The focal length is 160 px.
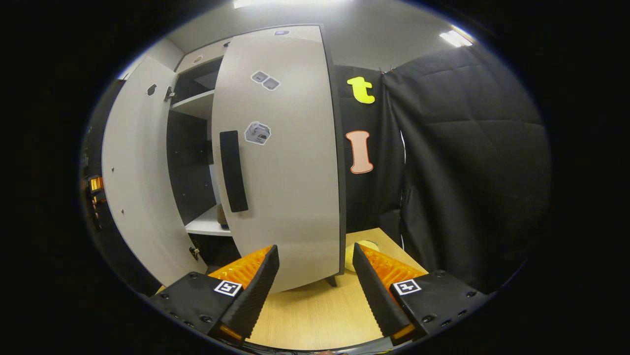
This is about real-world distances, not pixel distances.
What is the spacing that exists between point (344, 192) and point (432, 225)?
803mm

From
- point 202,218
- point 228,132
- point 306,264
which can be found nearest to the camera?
point 228,132

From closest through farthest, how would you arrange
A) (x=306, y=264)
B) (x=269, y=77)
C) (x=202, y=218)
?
(x=269, y=77)
(x=306, y=264)
(x=202, y=218)

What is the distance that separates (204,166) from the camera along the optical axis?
54.4 cm

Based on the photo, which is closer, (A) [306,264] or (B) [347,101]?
(A) [306,264]

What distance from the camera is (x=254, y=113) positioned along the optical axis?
250 millimetres

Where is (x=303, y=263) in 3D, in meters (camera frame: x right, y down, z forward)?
(-0.032, 0.236, 0.350)

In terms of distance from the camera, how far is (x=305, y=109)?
0.291 m

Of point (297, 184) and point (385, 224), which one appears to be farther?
point (385, 224)

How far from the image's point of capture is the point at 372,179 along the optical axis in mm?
1018

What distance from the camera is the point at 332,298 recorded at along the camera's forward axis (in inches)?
15.17

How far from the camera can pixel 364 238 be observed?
0.831 meters

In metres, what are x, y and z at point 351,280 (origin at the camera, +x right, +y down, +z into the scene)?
(0.134, 0.424, 0.470)

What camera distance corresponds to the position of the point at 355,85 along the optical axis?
0.898 meters

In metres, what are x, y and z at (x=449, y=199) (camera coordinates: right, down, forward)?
(0.731, 0.112, 0.623)

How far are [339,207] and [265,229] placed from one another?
0.176 m

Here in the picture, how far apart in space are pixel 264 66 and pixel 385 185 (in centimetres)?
103.4

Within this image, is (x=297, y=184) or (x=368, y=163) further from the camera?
(x=368, y=163)

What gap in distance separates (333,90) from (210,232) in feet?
1.718

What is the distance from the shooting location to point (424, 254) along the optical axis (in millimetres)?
726

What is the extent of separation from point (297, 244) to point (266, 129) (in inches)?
11.25

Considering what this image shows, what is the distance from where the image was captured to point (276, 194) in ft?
0.976

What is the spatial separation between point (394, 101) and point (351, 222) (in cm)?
104.1
